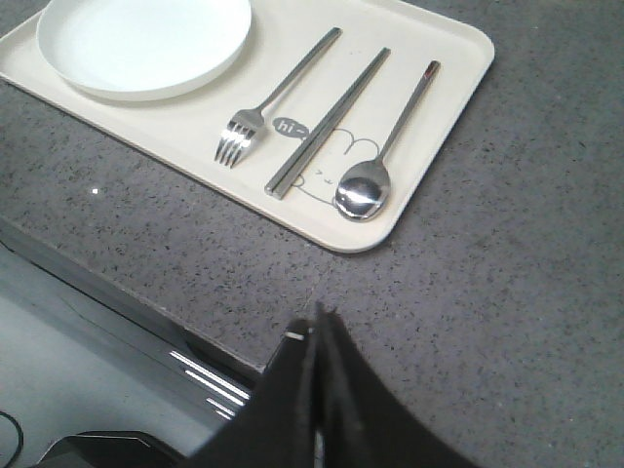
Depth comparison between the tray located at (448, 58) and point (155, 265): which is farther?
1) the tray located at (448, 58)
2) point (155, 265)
1
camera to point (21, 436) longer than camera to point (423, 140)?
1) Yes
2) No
1
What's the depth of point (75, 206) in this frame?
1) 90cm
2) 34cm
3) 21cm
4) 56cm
2
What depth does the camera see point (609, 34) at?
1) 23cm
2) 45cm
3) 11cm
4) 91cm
2
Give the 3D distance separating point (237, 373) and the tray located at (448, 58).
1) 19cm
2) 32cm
2
